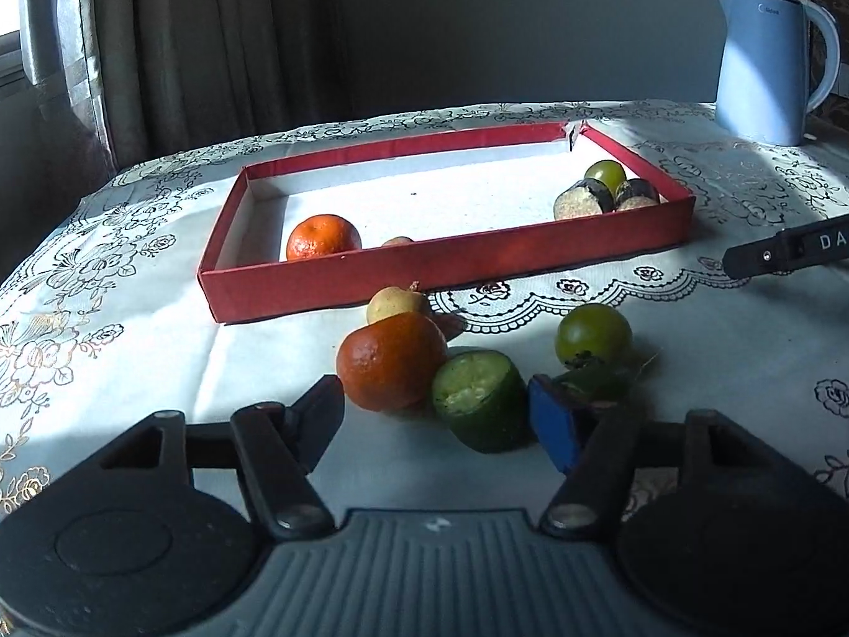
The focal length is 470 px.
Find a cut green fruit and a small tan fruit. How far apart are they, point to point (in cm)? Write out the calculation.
Cut green fruit: at (479, 392), depth ≈ 15.5 cm
Small tan fruit: at (385, 296), depth ≈ 21.3 cm
Difference across the image ≈ 4.8 cm
Depth difference = 21.3 - 15.5 = 5.8 cm
Distance = sqrt(difference across the image^2 + depth difference^2) = sqrt(4.8^2 + 5.8^2) = 7.5 cm
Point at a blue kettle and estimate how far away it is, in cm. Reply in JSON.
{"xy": [765, 100], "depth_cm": 51.0}
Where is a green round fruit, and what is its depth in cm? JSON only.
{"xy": [592, 333], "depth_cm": 18.2}
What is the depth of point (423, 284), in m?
0.255
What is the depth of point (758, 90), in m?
0.513
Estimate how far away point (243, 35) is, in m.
0.804
